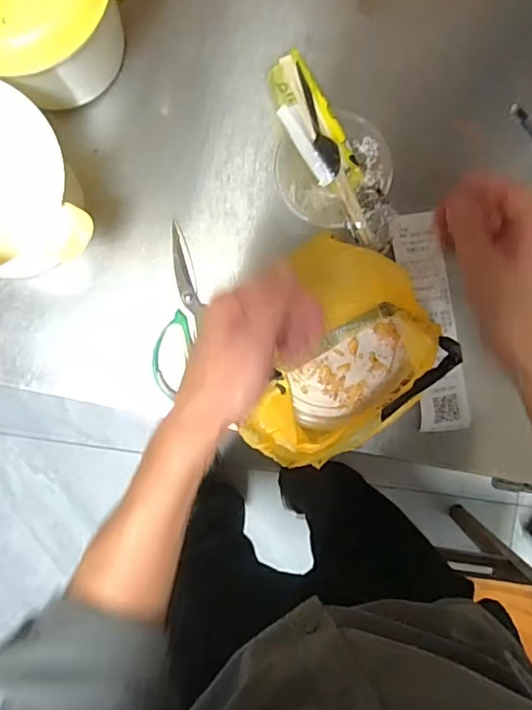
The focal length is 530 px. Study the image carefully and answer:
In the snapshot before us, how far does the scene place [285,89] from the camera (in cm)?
51.4

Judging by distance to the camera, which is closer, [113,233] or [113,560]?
[113,560]

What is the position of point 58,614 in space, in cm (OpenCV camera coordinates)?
(-11.5, 14.4, 30.8)

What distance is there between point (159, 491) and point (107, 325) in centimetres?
30.0

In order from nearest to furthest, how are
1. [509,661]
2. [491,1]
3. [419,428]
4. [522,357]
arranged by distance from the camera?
[522,357] < [509,661] < [419,428] < [491,1]

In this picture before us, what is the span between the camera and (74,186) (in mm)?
547

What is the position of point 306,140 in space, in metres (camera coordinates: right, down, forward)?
(0.040, -0.209, 0.506)

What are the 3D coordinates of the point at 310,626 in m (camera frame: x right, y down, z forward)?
(0.033, 0.200, 0.400)

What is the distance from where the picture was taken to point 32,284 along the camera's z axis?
561mm

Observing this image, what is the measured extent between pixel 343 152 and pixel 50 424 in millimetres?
1049

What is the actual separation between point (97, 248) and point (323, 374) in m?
0.271

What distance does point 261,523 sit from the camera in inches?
51.83

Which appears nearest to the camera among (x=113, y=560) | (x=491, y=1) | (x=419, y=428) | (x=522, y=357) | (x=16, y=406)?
(x=113, y=560)

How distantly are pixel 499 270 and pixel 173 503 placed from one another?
0.284 meters

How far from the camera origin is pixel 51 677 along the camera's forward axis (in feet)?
0.966

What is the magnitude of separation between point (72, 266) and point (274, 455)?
0.286 meters

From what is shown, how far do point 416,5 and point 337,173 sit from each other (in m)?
0.340

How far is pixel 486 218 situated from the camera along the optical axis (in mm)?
387

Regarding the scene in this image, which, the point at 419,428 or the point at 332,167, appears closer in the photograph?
the point at 332,167

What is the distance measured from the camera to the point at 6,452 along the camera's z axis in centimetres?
130.8

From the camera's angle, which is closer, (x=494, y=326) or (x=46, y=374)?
(x=494, y=326)

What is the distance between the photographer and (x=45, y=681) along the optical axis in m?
0.293

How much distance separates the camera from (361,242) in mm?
518
